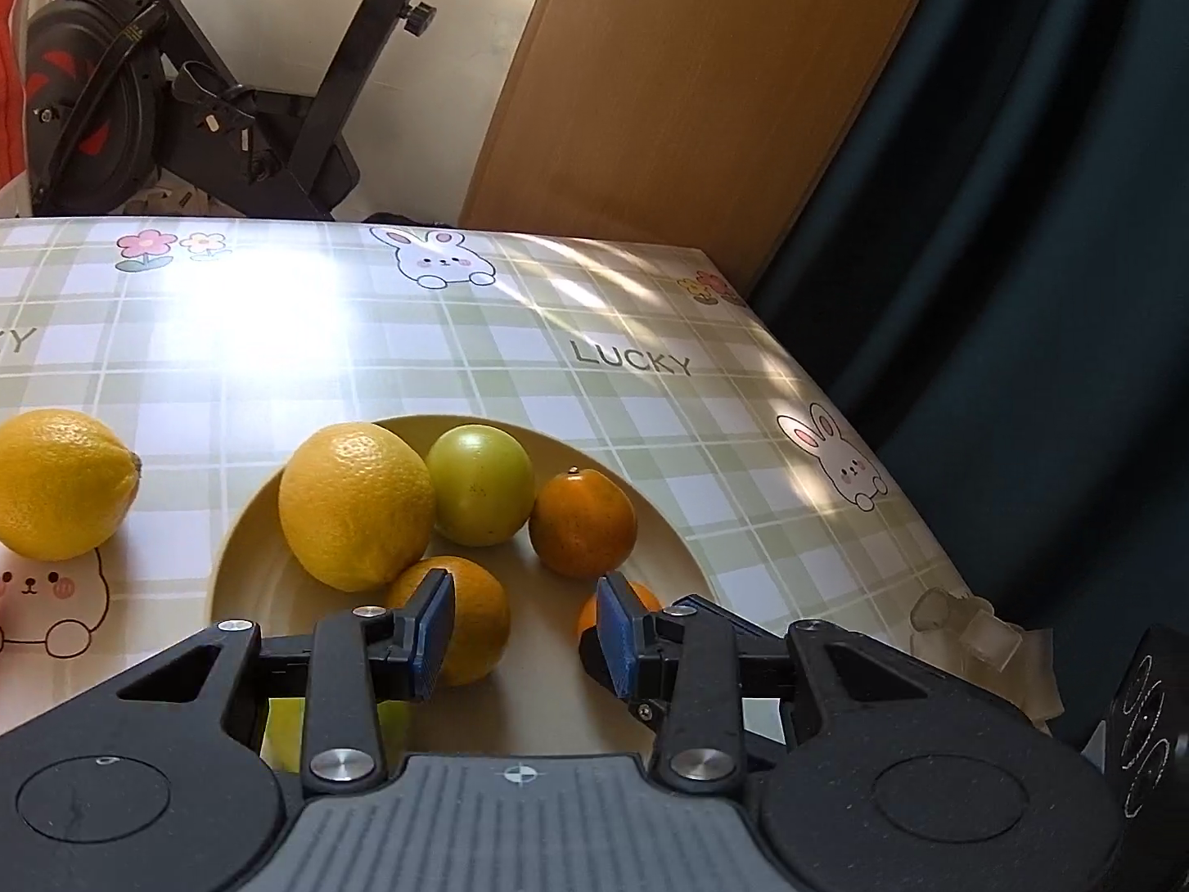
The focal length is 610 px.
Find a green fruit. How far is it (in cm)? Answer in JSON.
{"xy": [482, 472], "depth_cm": 22.3}
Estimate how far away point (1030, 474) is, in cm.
32.5
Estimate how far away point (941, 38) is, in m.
0.353
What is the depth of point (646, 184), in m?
0.538
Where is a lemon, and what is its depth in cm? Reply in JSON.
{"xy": [54, 475], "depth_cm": 15.7}
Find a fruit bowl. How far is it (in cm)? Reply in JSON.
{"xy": [536, 705], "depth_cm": 20.8}
